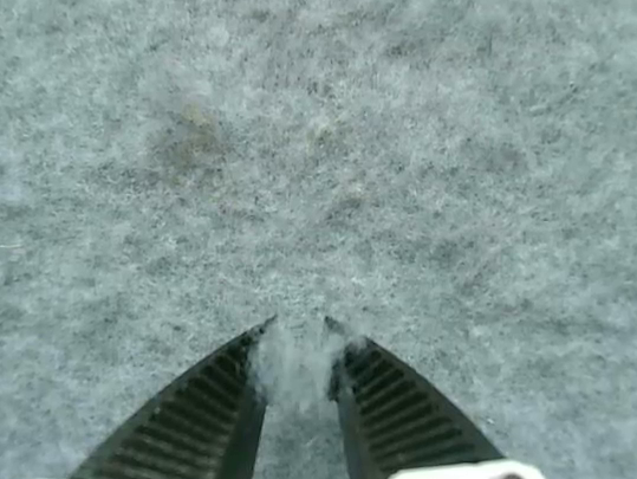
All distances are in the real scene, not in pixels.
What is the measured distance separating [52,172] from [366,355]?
0.096m

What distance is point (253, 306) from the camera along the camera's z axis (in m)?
0.136

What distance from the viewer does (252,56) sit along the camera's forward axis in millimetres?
143

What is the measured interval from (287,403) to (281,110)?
0.247 ft

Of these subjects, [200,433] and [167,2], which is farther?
[167,2]

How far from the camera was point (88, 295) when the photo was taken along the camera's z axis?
13.8 centimetres

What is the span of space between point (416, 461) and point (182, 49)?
0.117m

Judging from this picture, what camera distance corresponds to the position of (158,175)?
14.1 cm

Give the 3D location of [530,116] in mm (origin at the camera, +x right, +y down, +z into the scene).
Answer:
(54, -31, 139)

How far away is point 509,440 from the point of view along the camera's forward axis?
0.129 meters

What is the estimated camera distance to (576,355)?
13.1 centimetres

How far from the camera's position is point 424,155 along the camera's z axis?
138mm

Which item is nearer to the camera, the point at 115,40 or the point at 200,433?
the point at 200,433

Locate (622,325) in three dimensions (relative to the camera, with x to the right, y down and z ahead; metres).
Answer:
(0.074, 0.021, 0.132)

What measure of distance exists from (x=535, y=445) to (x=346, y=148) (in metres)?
0.087

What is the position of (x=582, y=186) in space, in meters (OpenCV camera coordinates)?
(0.066, -0.013, 0.136)

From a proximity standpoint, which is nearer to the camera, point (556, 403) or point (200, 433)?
point (200, 433)

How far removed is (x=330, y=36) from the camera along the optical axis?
14.3 cm

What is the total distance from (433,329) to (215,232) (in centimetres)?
6.1

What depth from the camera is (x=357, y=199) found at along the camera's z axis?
0.452ft

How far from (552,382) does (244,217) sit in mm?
87
